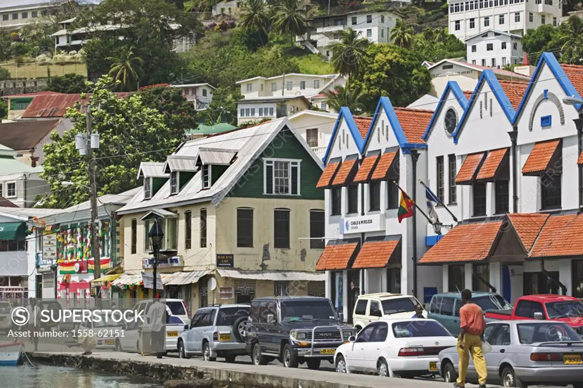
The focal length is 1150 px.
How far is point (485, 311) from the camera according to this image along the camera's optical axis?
3319cm

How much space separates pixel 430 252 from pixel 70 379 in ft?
48.1

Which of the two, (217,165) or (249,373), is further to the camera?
(217,165)

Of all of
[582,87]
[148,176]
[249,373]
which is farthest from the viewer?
[148,176]

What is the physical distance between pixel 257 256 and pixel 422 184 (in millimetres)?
12773

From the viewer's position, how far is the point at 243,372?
2858 centimetres

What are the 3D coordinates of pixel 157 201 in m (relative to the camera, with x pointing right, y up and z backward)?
(-7.08, -0.39, -60.97)

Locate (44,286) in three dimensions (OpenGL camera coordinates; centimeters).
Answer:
(-1602, -597, -7450)

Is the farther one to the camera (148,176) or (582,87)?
(148,176)

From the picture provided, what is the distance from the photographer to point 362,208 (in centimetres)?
4969

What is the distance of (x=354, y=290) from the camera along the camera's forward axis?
49750 mm

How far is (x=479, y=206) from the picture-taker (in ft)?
141

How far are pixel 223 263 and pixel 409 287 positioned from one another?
1230 centimetres

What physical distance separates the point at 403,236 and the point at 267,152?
12984 millimetres

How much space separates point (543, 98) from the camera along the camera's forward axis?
129 ft

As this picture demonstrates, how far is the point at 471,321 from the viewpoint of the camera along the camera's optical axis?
22.4 meters

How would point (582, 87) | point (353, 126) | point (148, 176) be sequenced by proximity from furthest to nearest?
point (148, 176), point (353, 126), point (582, 87)

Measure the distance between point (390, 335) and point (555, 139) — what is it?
14.1 metres

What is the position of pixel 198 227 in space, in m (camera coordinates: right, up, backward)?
(-4.55, -1.65, -56.59)

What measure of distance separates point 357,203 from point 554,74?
13657mm

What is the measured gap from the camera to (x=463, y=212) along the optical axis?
4356cm

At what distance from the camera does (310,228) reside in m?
57.6

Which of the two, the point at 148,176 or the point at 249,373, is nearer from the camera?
the point at 249,373
